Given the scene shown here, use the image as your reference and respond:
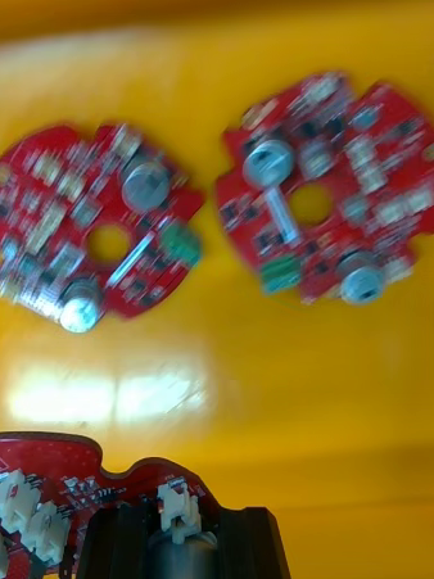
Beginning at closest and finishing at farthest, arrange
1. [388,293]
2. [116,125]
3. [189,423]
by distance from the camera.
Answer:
[116,125] → [388,293] → [189,423]

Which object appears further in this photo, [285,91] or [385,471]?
[385,471]

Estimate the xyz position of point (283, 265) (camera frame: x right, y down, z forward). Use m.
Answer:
(0.028, -0.010, 0.216)

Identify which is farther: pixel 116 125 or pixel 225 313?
pixel 225 313

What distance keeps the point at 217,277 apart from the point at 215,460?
113 millimetres

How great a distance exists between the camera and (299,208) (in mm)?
213

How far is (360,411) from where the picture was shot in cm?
26.9

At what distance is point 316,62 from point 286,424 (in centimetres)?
17.7

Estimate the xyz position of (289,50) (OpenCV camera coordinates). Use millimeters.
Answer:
(27, -89, 189)

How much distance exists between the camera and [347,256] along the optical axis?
21.8 centimetres

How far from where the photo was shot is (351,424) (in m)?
0.274

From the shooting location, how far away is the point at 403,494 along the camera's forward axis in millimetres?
298

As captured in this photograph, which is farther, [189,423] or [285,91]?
[189,423]

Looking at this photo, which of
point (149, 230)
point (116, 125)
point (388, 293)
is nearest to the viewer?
point (116, 125)

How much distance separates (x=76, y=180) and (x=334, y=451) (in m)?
0.198

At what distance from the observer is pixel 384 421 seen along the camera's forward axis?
273mm

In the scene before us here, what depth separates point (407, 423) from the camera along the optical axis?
274 mm

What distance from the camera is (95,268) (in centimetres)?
21.8

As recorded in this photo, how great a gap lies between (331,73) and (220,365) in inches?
5.52

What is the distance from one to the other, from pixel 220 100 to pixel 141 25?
3.9cm

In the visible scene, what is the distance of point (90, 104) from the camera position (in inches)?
7.60

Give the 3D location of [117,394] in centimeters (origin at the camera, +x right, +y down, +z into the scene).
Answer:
(-5.1, 5.4, 25.8)

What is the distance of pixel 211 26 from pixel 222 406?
0.581 ft
